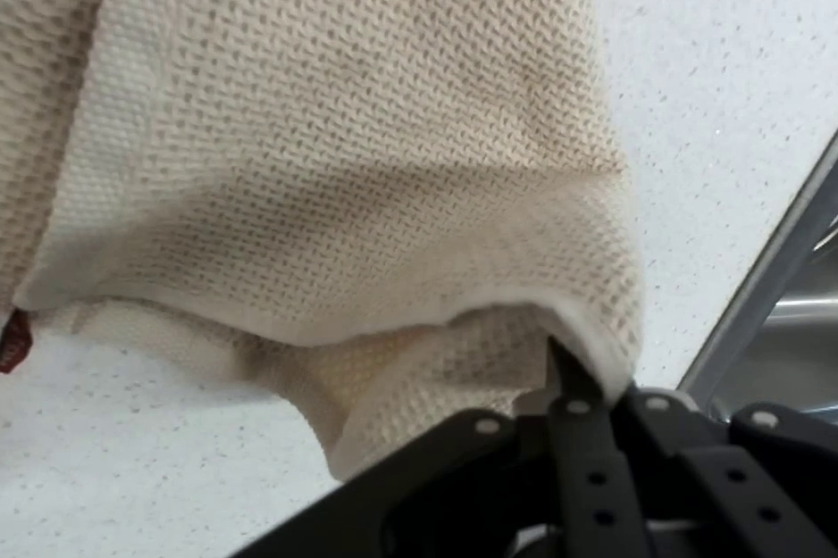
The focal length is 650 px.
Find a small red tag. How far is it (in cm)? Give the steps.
Pixel: (13, 345)
Opposite edges: (3, 372), (26, 312)
Size in the image = √((26 − 3)² + (372 − 312)²) = 64 px
Actual size ≈ 2.3 cm
Distance = focal length × actual size / size in the image = 650 × 2.3 / 64 = 23.4 cm
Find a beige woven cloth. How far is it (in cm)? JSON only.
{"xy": [280, 187], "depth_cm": 20.0}
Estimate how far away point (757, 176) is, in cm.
33.2
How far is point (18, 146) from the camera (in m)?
0.191
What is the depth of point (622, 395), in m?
0.133
